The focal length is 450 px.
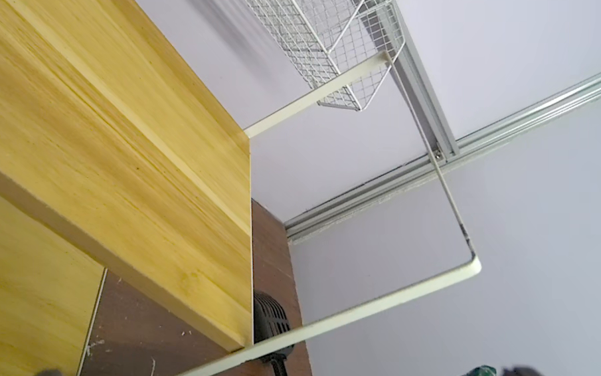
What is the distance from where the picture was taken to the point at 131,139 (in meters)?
0.258

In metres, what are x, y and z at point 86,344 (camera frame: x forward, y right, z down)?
(0.387, -0.183, 0.123)

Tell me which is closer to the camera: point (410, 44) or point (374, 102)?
point (410, 44)

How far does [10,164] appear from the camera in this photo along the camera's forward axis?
0.588ft

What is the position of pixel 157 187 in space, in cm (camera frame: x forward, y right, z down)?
(26.5, -8.6, -0.1)

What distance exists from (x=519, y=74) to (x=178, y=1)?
604 millimetres

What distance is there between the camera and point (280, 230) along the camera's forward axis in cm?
97.3

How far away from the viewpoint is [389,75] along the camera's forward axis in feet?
2.517

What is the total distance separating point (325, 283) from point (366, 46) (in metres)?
0.463

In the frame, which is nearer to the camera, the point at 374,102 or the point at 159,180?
the point at 159,180

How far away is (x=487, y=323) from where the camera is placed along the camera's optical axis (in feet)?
2.631

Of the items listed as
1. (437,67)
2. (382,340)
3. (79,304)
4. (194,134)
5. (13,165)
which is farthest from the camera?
(382,340)

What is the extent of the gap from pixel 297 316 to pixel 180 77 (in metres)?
0.640

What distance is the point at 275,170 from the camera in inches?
34.89

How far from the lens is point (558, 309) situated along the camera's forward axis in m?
0.768

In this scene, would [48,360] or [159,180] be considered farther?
[48,360]

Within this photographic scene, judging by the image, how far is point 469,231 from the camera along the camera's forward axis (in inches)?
34.21

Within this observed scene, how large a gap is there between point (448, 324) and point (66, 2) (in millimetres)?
770

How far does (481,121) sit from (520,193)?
0.145m

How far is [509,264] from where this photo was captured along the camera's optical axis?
2.695ft

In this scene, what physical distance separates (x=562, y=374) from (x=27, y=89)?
0.807m

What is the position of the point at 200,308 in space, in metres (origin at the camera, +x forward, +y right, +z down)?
(0.264, -0.058, 0.064)

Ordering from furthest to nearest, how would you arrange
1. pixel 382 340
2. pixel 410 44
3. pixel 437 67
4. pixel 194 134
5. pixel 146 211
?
pixel 382 340 > pixel 437 67 > pixel 410 44 > pixel 194 134 > pixel 146 211
